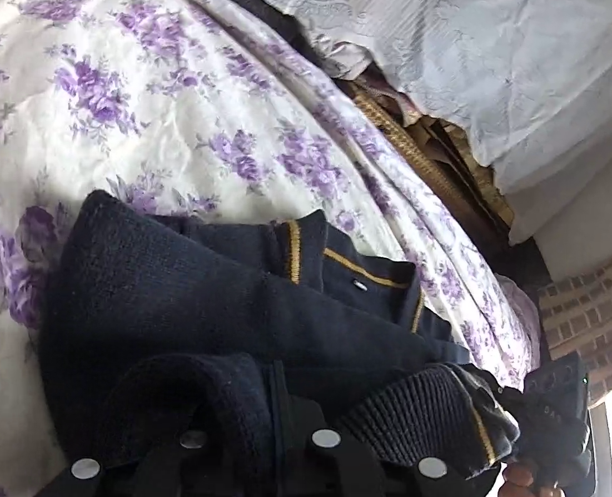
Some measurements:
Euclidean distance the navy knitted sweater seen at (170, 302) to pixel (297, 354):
6.5 cm
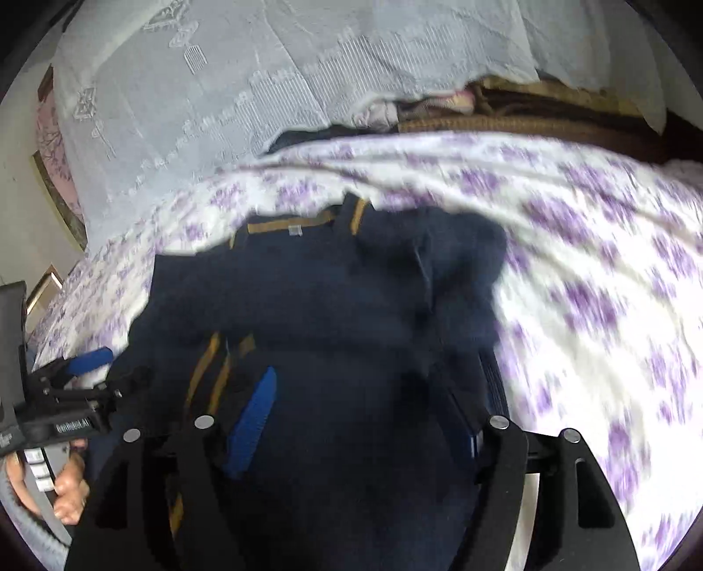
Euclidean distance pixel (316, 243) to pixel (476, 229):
13.5 cm
